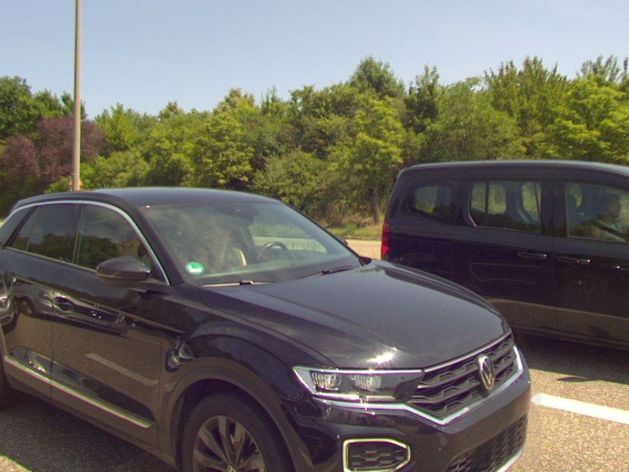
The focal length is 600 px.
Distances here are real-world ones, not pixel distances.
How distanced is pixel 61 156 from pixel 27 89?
14281 millimetres

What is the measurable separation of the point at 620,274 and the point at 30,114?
51644 millimetres

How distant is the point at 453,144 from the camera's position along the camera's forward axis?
3094cm

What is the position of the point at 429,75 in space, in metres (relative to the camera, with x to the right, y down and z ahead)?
(6.10, -8.32, 31.44)

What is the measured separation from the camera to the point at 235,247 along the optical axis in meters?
4.39

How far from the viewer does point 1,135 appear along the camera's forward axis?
57.3m

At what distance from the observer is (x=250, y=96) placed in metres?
53.5

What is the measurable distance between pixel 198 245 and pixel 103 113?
5752 centimetres

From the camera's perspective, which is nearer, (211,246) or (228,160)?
(211,246)

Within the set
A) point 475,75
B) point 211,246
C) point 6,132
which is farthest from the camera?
point 6,132

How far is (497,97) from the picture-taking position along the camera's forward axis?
3225 centimetres

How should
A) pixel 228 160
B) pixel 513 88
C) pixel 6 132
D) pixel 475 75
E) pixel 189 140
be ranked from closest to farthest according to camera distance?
pixel 475 75
pixel 513 88
pixel 228 160
pixel 189 140
pixel 6 132

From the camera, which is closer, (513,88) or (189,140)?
(513,88)

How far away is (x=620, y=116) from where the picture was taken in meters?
24.5

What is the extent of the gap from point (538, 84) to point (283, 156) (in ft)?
48.8

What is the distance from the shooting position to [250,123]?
36155mm

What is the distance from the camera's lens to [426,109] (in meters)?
31.5

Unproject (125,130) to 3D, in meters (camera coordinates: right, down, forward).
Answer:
(-15.51, -8.38, 48.12)

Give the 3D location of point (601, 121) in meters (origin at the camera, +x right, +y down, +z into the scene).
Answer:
(11.77, -4.60, 24.61)

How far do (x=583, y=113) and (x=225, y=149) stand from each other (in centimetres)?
1980

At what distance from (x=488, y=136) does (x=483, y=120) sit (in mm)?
1093

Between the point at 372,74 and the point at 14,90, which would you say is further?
the point at 14,90

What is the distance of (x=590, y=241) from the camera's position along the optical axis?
17.0ft
